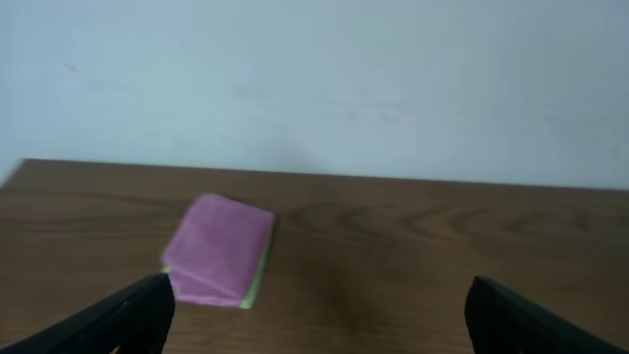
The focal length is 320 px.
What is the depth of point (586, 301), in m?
0.49
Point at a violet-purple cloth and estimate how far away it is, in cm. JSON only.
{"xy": [212, 255], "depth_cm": 42.4}
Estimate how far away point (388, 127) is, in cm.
57.7
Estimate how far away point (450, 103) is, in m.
0.54
